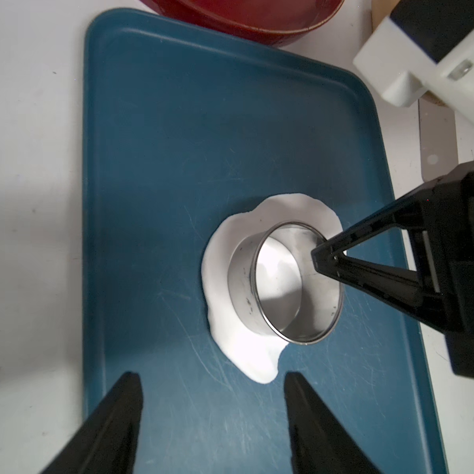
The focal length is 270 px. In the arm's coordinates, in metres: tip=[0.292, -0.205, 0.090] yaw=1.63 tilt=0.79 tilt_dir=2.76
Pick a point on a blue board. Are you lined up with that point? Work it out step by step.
Blue board: pixel (221, 122)
Where the gripper would land, going straight down: (168, 347)
Error right in the picture ~ 0.036 m
Error up in the picture ~ 0.150 m
Picture right, in the arm's axes = (cos(yaw), sin(yaw)) = (cos(1.63), sin(1.63)) = (-0.059, 0.998)
Picture up, in the arm's axes = (-sin(yaw), cos(yaw)) = (-0.998, -0.059)
Move = error right * picture right + error up * picture up = 0.036 * (-0.059, 0.998) + 0.150 * (-0.998, -0.059) = (-0.152, 0.027) m
New position = tip + move = (0.292, -0.205) + (-0.152, 0.027) = (0.140, -0.178) m
Distance to move = sqrt((-0.152)**2 + 0.027**2) = 0.154 m
Lined up (within 0.02 m)? 0.154 >= 0.02, so no
